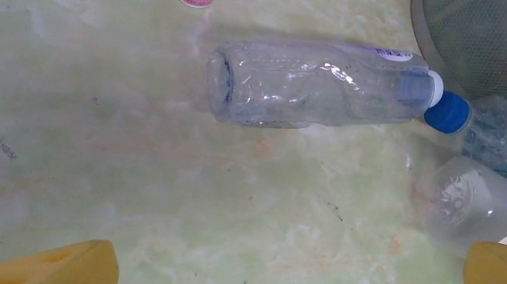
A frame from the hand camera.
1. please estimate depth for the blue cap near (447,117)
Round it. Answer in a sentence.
The blue cap near (447,117) has a depth from the camera of 0.28 m.
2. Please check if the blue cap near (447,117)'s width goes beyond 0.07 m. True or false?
False
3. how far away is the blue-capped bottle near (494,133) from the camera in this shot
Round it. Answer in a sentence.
The camera's distance to the blue-capped bottle near (494,133) comes out to 0.28 m.
